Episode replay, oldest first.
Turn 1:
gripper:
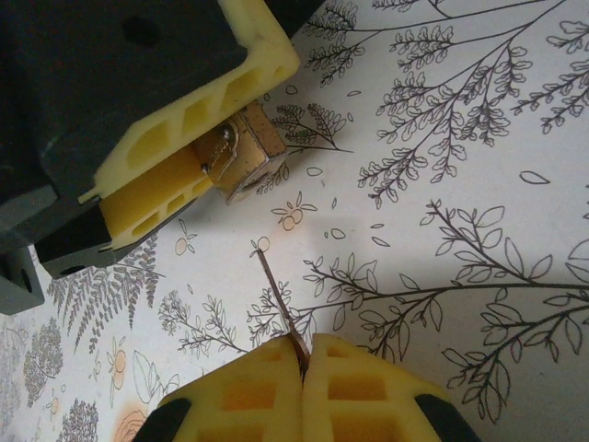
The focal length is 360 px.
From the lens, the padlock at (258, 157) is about 9.1 centimeters away.
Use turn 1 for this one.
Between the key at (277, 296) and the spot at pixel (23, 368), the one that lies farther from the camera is the spot at pixel (23, 368).
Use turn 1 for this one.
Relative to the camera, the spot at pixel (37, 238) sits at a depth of 6.3 centimeters.
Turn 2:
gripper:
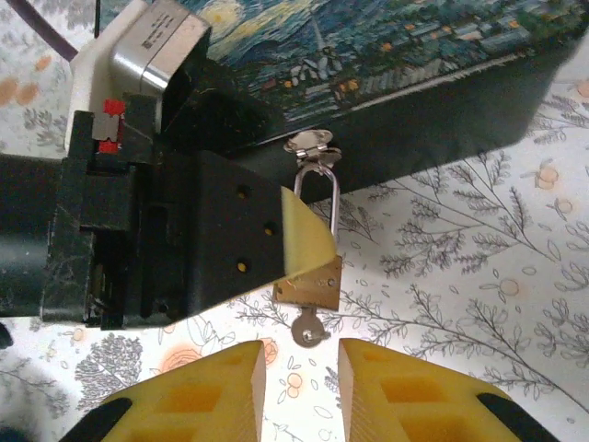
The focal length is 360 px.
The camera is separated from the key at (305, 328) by 15.5 centimeters.
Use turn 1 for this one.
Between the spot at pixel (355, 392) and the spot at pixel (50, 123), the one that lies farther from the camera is the spot at pixel (355, 392).
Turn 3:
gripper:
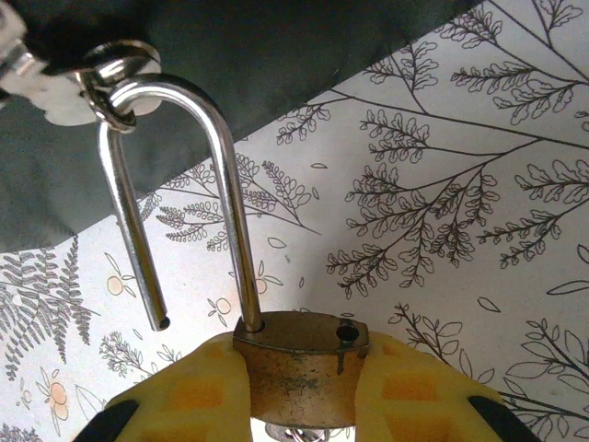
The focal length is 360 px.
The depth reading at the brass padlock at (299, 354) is 7.8 centimeters.
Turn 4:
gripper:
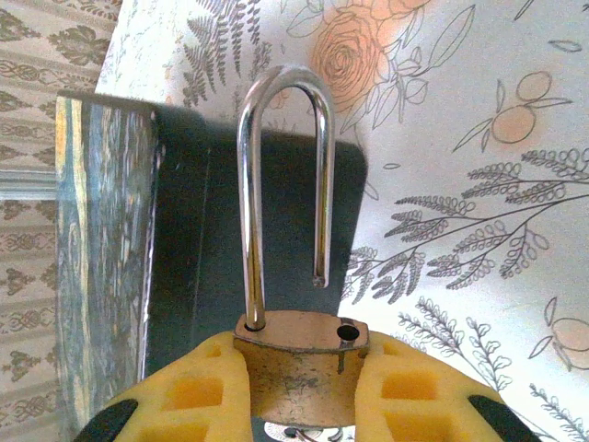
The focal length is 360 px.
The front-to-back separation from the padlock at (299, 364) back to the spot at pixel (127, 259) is 2.6 centimeters.
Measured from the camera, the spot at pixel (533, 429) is 5.4 centimeters away.
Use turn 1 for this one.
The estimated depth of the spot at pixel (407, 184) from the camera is 9.5 centimeters.
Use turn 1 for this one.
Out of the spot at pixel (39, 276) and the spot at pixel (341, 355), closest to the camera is the spot at pixel (341, 355).
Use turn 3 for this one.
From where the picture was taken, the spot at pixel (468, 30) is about 8.8 centimeters away.
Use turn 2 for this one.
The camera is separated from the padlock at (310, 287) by 15.5 centimeters.
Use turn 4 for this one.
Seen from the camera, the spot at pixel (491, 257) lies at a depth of 11.1 centimeters.
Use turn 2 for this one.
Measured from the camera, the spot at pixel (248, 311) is 23.2 centimeters away.
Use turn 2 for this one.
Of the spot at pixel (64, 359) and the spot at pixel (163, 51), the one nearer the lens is the spot at pixel (163, 51).
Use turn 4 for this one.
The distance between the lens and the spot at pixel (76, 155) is 16.0 centimeters.
